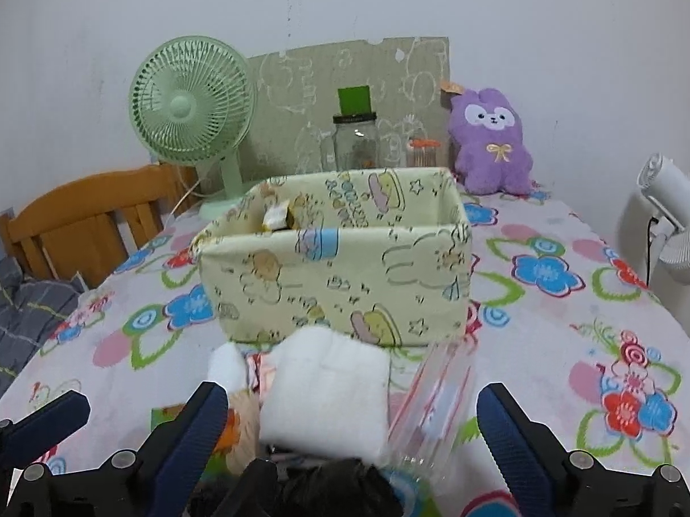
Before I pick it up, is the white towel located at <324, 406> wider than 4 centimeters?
yep

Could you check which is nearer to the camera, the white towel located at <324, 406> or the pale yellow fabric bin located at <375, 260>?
the white towel

